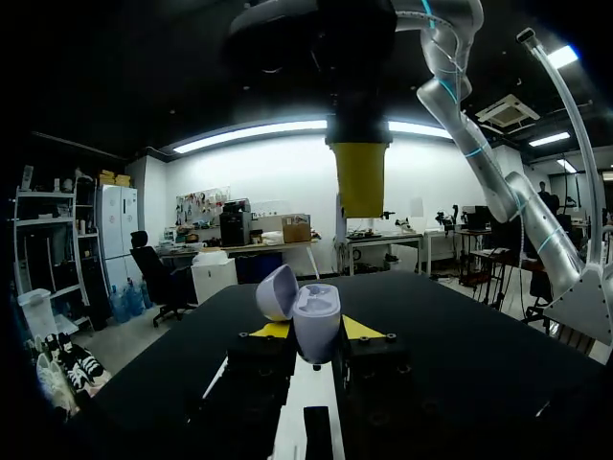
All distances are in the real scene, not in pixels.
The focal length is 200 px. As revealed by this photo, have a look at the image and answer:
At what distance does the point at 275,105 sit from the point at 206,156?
1561 mm

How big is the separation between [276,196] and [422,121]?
9.734 ft

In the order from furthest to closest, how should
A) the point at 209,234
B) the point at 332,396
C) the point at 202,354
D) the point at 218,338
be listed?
the point at 209,234 → the point at 218,338 → the point at 202,354 → the point at 332,396

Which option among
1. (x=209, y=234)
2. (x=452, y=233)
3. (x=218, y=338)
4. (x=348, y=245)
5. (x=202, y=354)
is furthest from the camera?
(x=209, y=234)

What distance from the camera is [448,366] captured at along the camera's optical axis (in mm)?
192

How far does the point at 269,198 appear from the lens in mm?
3087

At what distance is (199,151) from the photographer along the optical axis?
3040mm

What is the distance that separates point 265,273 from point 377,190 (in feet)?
9.192

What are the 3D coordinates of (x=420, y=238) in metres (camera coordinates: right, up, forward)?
(1.254, 0.042, 2.341)

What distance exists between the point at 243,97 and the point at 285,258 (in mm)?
2672

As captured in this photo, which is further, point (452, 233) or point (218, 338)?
point (452, 233)

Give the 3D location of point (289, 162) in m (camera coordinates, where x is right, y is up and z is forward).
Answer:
(-0.501, 1.283, 3.086)

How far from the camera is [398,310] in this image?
1.299 feet

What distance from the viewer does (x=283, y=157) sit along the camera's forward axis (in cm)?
308.3

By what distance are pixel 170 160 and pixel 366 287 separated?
438.6cm

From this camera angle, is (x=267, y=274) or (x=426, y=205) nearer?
(x=267, y=274)

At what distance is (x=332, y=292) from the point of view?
0.111 metres

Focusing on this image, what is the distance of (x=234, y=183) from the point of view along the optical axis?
306.4 cm

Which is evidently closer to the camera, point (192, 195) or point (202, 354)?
point (202, 354)

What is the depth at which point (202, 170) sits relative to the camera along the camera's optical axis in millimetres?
3045

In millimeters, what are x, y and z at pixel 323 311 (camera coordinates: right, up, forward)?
(1, -35, 95)

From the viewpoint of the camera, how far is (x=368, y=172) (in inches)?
3.25

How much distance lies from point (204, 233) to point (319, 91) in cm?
294.6
